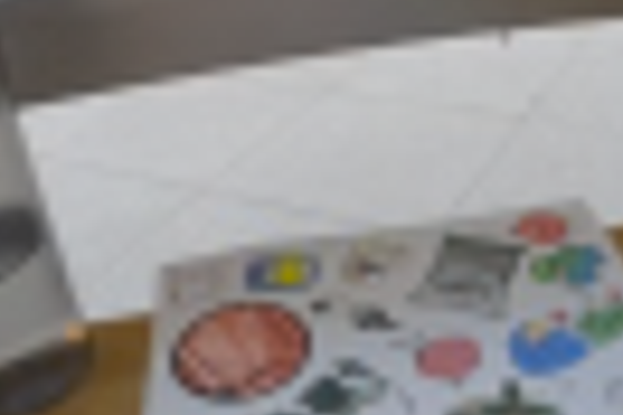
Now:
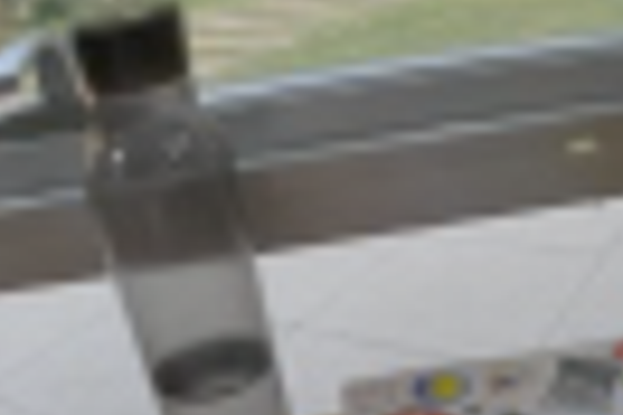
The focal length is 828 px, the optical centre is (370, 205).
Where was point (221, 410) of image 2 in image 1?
out of view
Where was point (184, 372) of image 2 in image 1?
out of view
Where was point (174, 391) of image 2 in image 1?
out of view
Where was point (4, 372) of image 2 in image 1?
out of view
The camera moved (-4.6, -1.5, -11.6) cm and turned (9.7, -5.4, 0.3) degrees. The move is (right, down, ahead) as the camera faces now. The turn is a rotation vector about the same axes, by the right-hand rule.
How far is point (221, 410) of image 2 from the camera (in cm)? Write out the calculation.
In image 1: out of view, so can't triangulate
Depth by eye ≈ 39.9 cm
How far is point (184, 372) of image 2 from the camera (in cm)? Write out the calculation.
In image 1: out of view, so can't triangulate
Depth by eye ≈ 39.1 cm
